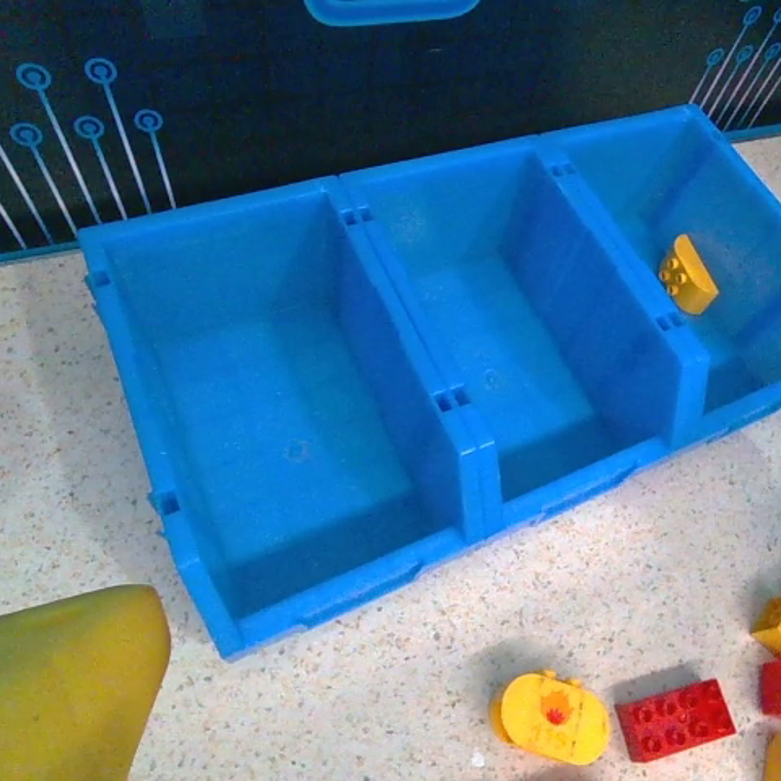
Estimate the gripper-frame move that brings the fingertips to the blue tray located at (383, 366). left 61 mm / down 98 mm / forward 298 mm
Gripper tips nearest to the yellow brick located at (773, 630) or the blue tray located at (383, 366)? the blue tray
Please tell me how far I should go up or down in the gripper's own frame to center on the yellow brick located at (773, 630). down 251 mm
